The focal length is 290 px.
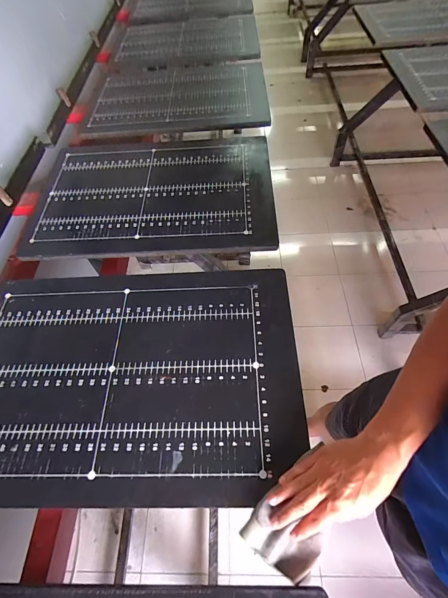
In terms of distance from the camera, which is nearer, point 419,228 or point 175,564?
point 175,564

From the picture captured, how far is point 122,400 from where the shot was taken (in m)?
0.487

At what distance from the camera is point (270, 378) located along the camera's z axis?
49.1 centimetres

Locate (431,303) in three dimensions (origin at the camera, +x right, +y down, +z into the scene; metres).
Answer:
(0.844, 0.018, 1.196)

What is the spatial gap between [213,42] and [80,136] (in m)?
0.751

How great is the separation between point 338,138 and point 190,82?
4.528 feet

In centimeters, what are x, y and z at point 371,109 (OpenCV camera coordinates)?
(96.4, -123.6, 192.7)

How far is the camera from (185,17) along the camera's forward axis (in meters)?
1.493

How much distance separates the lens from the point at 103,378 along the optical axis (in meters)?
0.507

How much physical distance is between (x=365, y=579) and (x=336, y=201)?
1.951 m

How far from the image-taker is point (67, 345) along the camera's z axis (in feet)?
1.786

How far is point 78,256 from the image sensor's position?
0.676 meters

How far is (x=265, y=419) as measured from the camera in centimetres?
45.7

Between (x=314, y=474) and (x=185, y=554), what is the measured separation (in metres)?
1.061

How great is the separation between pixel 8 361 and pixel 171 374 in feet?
0.993

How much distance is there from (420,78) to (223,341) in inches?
46.48

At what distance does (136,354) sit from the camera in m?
0.525

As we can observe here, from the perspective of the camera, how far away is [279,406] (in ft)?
1.529

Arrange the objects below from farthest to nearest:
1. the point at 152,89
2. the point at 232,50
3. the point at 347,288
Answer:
the point at 347,288, the point at 232,50, the point at 152,89

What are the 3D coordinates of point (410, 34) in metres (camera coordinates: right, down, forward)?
(0.763, -1.081, 1.205)

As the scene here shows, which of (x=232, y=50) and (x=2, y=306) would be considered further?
(x=232, y=50)

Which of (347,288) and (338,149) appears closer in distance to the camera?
(347,288)

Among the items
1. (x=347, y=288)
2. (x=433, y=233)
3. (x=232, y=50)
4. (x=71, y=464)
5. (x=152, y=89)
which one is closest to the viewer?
(x=71, y=464)
